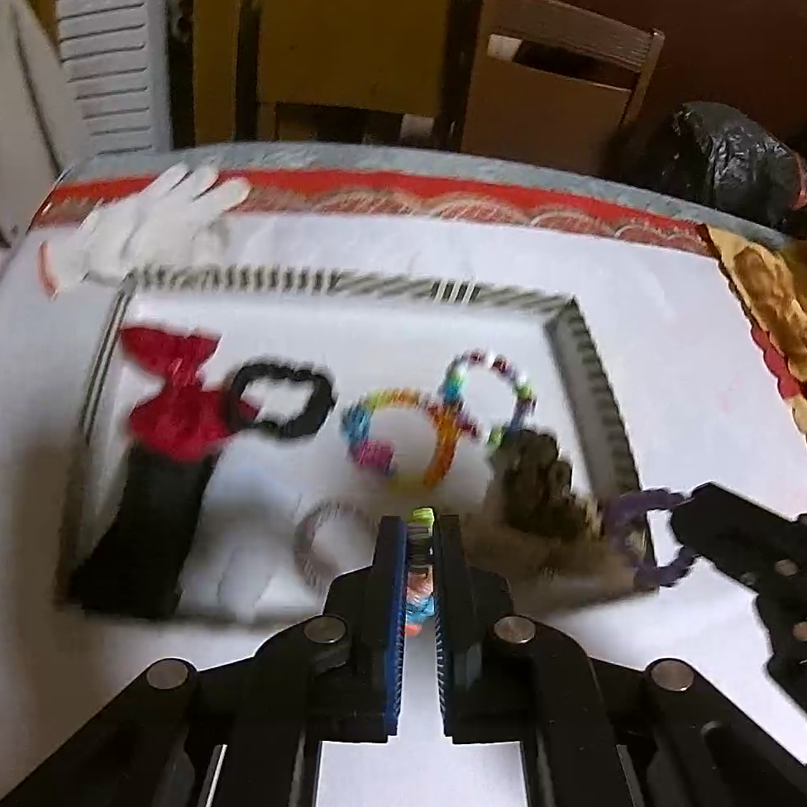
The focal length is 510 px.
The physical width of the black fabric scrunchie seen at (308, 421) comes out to 6.7 cm.
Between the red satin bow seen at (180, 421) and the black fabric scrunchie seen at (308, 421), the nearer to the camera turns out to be the red satin bow.
